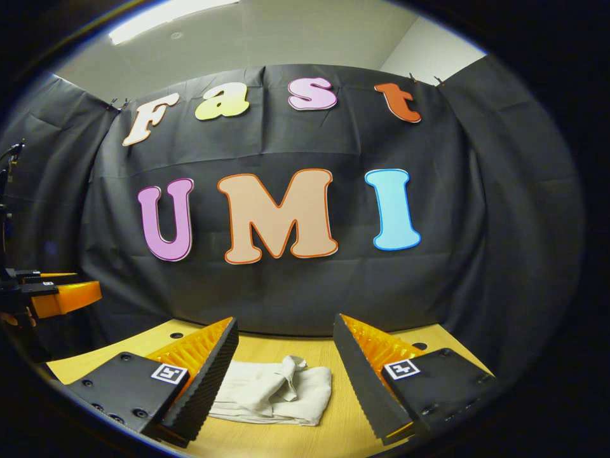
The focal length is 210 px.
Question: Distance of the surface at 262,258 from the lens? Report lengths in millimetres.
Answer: Maybe 588 mm.

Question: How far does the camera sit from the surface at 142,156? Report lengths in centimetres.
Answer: Estimated at 48.6 cm.

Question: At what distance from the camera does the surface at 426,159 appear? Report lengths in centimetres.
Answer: 55.1 cm.

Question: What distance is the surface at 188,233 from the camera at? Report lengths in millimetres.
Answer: The surface at 188,233 sits about 543 mm away.

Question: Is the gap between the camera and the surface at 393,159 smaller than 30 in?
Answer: yes

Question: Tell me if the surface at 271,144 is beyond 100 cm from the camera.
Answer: no

